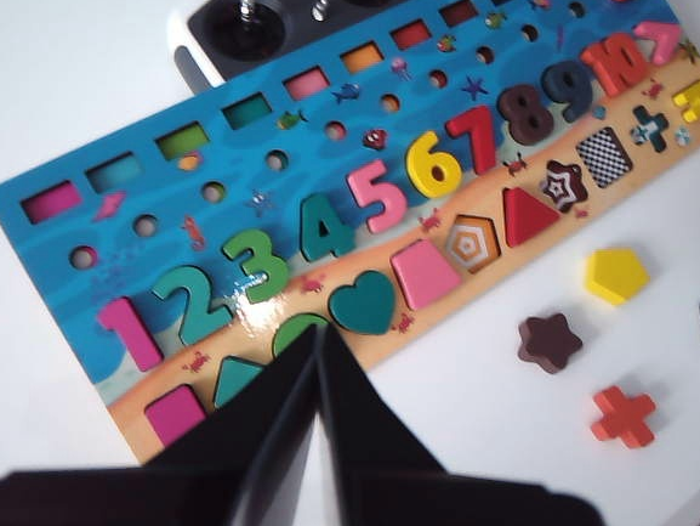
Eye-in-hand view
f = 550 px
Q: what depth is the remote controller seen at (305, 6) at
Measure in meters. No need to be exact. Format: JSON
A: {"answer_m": 0.35}
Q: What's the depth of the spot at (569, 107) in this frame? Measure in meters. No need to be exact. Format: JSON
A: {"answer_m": 0.35}
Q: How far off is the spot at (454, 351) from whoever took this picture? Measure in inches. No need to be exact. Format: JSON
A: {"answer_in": 12}
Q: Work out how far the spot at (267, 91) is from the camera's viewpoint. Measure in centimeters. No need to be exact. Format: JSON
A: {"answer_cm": 31}
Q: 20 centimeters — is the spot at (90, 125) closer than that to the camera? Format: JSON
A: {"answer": false}
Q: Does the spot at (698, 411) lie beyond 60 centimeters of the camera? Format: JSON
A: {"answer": false}
